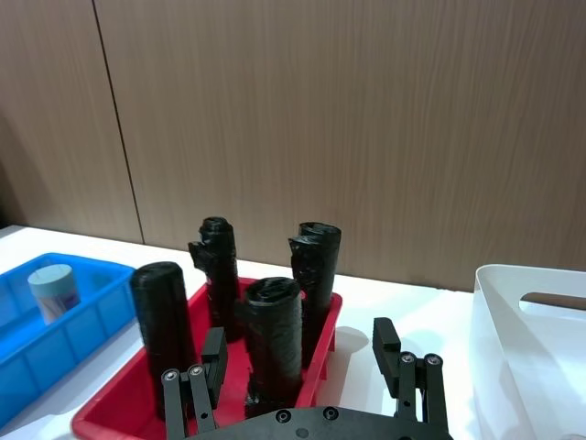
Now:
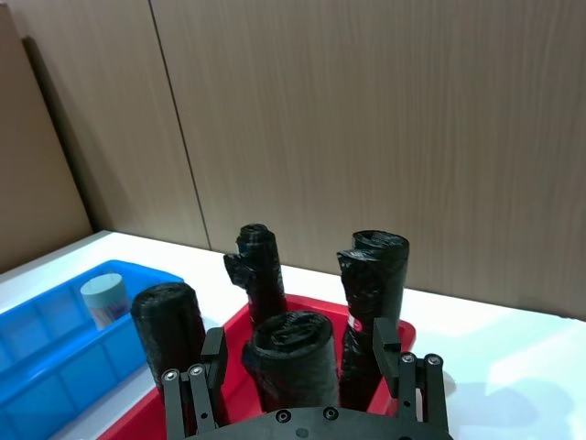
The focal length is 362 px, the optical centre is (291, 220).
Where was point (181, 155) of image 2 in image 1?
[118, 151]
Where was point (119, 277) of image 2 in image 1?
[68, 267]
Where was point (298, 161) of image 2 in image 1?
[239, 164]
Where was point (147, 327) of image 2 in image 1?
[146, 297]
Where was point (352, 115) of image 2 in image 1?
[288, 128]
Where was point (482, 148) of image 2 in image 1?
[387, 163]
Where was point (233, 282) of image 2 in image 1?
[196, 266]
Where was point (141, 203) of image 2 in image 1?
[65, 198]
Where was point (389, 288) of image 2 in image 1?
[327, 264]
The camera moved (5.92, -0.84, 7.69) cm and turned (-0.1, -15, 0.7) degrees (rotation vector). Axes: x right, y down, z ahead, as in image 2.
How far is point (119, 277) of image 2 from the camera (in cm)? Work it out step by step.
Match in image 1: (68, 267)
Lens distortion: small
Without the rotation = (68, 267) rotated by (0.1, 15, -0.7) degrees = (183, 263)
Disparity in x = 183 − 119 = 64 px
Pixels from centre = 183 − 291 = -108 px
Depth = (focal length × move right − pixels from centre × move ahead) / disparity = (362 × 5.92 − (-108) × 7.69) / 64 = (2143.04 − (-830.52)) / 64 = 2973.56 / 64 = 46.5 cm
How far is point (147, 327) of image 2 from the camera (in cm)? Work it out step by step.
Match in image 1: (146, 297)
Lens distortion: small
Without the rotation = (146, 297) rotated by (0.1, 15, -0.7) degrees = (249, 292)
Disparity in x = 249 − 147 = 102 px
Pixels from centre = 249 − 291 = -42 px
Depth = (focal length × move right − pixels from centre × move ahead) / disparity = (362 × 5.92 − (-42) × 7.69) / 102 = (2143.04 − (-322.98)) / 102 = 2466.02 / 102 = 24.2 cm
